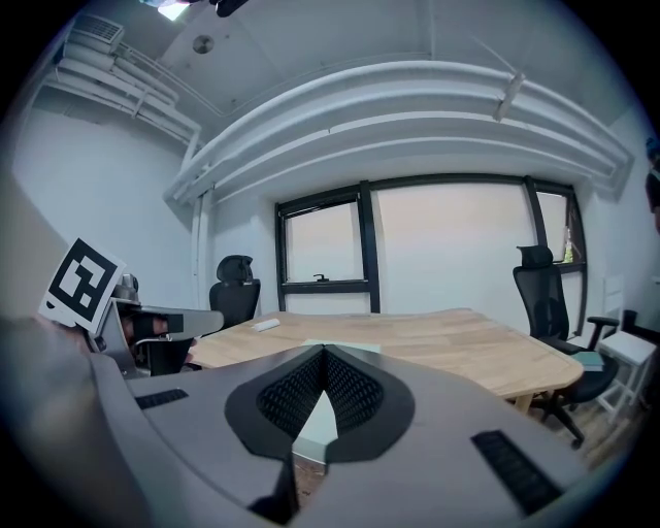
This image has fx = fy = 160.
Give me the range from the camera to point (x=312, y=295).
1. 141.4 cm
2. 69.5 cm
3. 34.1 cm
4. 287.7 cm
1
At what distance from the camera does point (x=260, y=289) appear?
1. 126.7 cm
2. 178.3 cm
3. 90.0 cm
1
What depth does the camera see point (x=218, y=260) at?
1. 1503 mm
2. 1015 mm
1
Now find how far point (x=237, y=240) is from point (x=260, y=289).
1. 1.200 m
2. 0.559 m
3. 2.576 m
2
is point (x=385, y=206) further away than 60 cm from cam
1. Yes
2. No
1
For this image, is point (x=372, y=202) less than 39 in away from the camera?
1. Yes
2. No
2
